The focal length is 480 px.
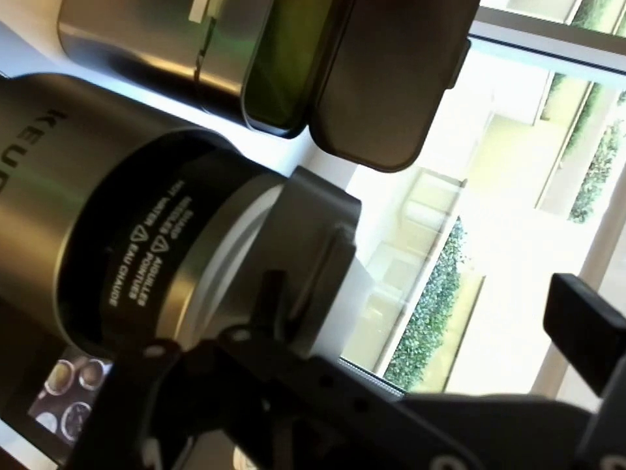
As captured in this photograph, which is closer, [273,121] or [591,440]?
[591,440]

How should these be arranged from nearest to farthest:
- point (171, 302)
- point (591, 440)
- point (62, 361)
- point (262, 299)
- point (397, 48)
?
1. point (591, 440)
2. point (262, 299)
3. point (171, 302)
4. point (62, 361)
5. point (397, 48)

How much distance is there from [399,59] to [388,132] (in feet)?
0.215

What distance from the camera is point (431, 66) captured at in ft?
1.414

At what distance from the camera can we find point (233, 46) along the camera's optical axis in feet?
1.212

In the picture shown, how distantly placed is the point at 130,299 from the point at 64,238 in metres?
0.033

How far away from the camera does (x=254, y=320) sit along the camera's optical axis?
0.411 ft

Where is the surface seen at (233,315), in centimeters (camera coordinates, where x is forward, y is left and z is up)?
(16.7, 2.7, -2.8)

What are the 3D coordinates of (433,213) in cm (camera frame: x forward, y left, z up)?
(182.3, -46.5, 8.4)

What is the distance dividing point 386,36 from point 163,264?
0.345 meters

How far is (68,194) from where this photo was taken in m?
0.183

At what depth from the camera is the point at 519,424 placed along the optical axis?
3.44 inches

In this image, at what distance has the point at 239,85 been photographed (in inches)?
14.54

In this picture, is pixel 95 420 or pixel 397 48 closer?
pixel 95 420

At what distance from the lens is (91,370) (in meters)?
0.293

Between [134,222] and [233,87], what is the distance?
0.213 meters

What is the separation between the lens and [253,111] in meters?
0.413
